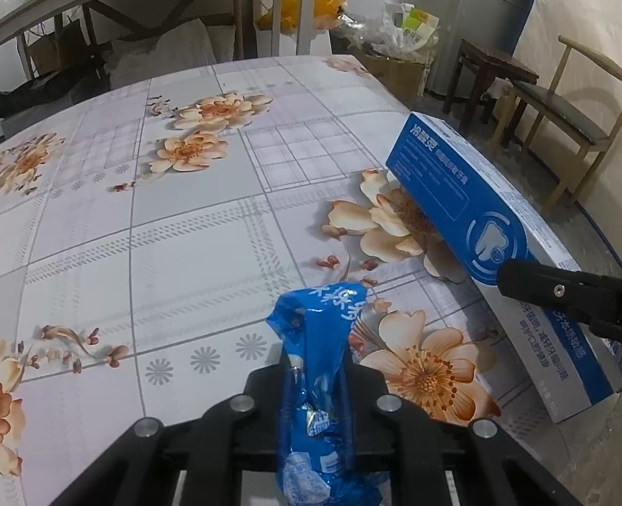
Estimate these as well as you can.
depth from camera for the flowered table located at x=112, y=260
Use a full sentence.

The estimated depth of the flowered table located at x=112, y=260 from the camera is 17.5 cm.

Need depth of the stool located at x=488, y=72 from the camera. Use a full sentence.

Relative to the camera, the stool located at x=488, y=72 sits at a depth of 100.2 cm.

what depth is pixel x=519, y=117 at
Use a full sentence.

Pixel x=519, y=117 appears at a camera distance of 115.4 cm.

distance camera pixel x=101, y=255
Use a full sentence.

Pixel x=101, y=255 has a depth from the camera of 17.7 cm.

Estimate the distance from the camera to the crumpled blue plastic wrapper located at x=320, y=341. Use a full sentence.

The camera is separated from the crumpled blue plastic wrapper located at x=320, y=341 by 9.9 cm.

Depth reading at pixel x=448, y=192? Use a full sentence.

The camera is separated from pixel x=448, y=192 by 16.6 cm.

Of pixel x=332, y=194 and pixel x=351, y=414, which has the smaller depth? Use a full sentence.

When pixel x=332, y=194 and pixel x=351, y=414 are compared by distance to the camera, the closer is pixel x=351, y=414.

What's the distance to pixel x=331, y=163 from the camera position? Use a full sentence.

Pixel x=331, y=163 lies at roughly 24.9 cm from the camera.

